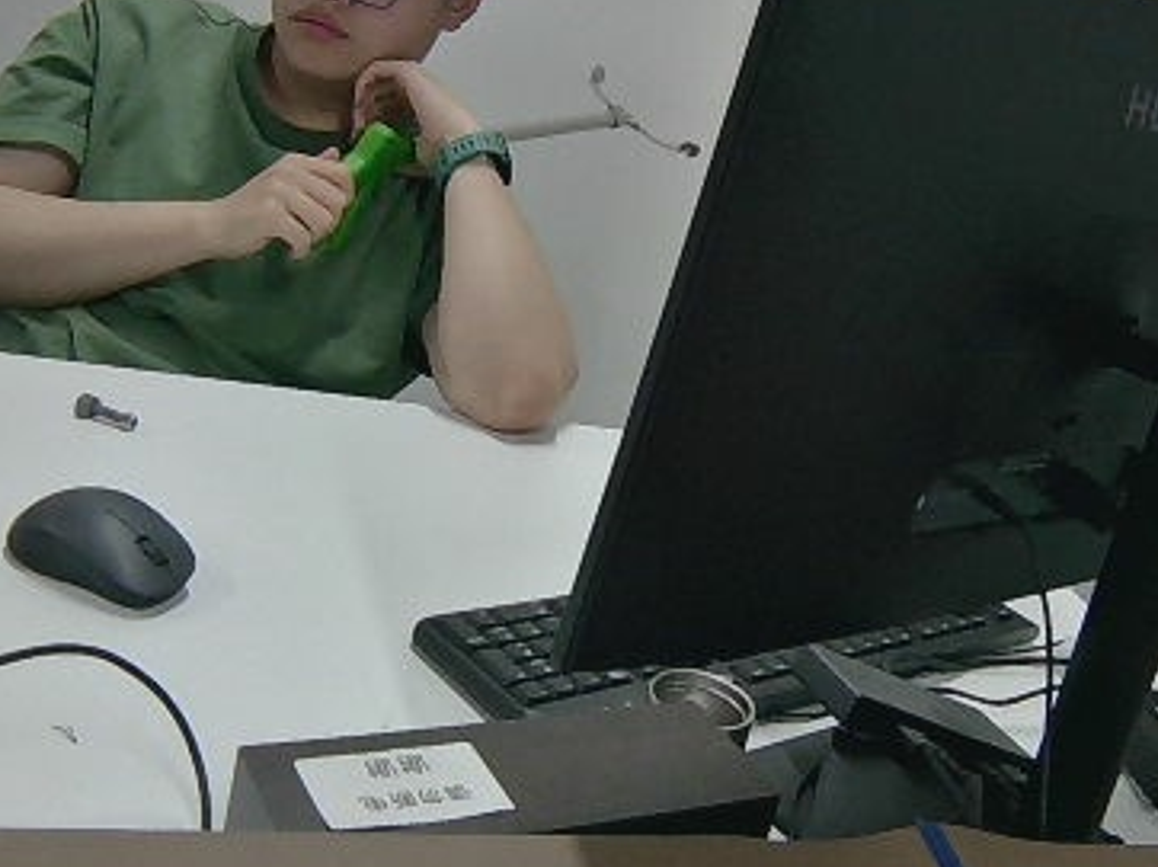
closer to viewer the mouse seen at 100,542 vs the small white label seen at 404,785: The small white label.
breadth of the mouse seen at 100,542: 6 centimeters.
